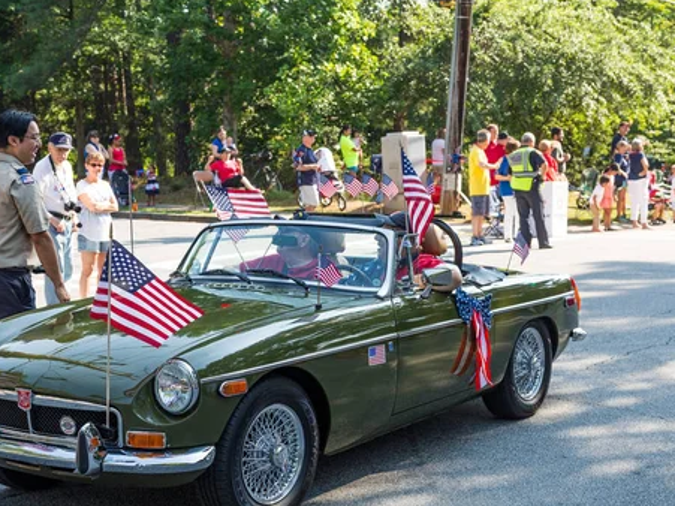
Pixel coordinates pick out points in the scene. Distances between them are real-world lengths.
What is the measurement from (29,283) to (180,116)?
27.1 m

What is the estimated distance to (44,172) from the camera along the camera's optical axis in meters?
9.04

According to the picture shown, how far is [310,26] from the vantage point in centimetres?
2770

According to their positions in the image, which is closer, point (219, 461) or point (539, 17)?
point (219, 461)

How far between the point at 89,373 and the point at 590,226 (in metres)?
18.3

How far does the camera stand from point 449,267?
587cm

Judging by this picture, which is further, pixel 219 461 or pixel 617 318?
pixel 617 318

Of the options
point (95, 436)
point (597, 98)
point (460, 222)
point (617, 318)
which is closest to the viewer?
point (95, 436)

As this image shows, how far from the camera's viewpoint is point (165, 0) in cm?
2927

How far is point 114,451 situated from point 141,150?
3928 centimetres

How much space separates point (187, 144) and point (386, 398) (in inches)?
1118

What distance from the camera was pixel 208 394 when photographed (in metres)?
4.34

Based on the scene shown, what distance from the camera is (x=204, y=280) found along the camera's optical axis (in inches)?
235

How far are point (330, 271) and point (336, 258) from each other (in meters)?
0.20

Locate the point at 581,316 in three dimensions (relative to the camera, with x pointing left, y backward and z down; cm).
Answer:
(-254, -1046, 66)

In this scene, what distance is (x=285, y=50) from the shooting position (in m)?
28.2

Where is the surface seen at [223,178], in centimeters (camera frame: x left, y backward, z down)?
(193, -1687, -125)

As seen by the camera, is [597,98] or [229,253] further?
[597,98]

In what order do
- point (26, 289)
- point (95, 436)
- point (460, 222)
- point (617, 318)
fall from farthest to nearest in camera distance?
point (460, 222), point (617, 318), point (26, 289), point (95, 436)

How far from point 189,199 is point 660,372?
21.1 meters

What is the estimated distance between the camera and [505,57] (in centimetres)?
2795

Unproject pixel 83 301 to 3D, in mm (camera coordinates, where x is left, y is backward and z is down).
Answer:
(1503, -5864, 287)

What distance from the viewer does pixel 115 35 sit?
34.5 meters
